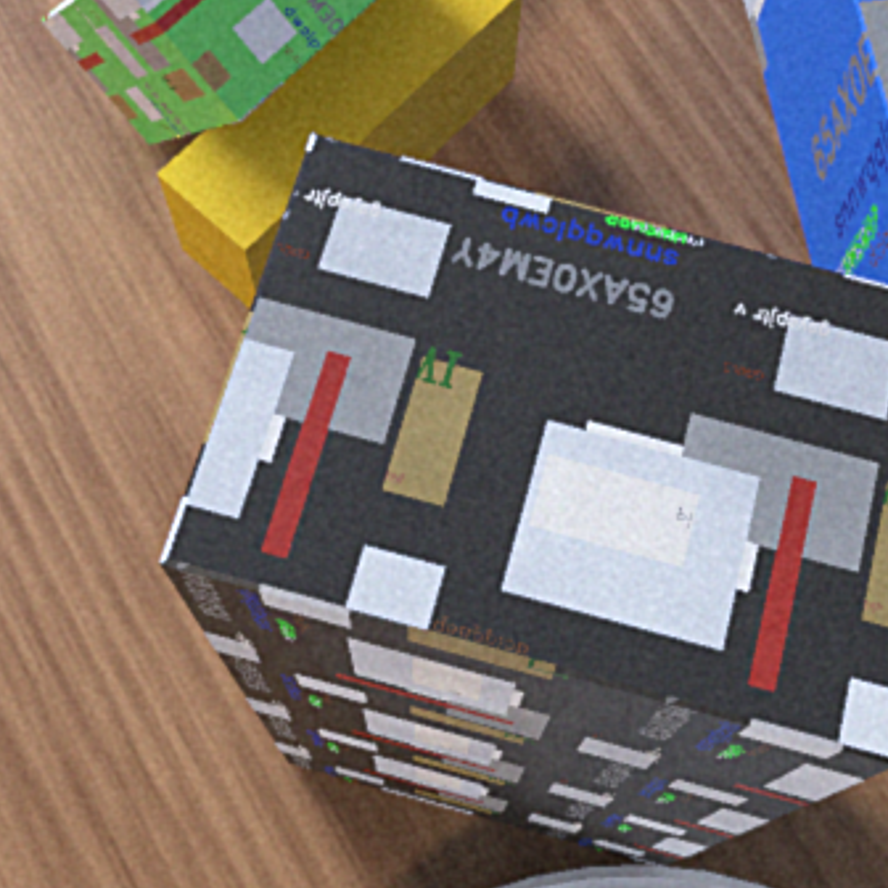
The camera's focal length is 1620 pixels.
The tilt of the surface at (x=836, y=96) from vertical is 0 deg.
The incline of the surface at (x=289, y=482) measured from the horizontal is 0 deg.
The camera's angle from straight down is 18 deg.
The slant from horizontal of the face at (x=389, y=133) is 89 deg.
